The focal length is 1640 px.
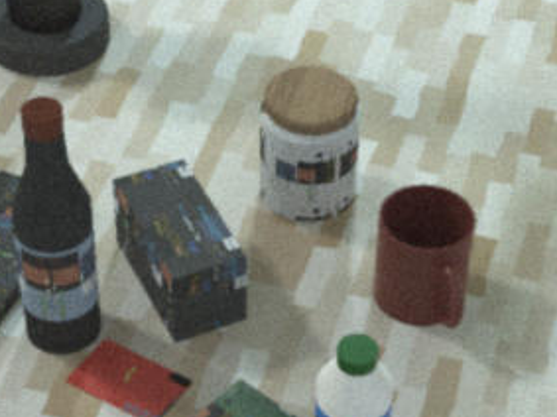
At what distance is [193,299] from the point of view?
1317 mm

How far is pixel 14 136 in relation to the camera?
4.994ft

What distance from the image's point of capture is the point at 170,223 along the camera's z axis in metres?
1.34

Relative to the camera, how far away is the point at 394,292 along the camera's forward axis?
1.34 m

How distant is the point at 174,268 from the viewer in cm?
130.0

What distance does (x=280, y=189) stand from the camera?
1424mm

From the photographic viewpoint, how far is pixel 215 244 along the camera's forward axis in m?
1.32
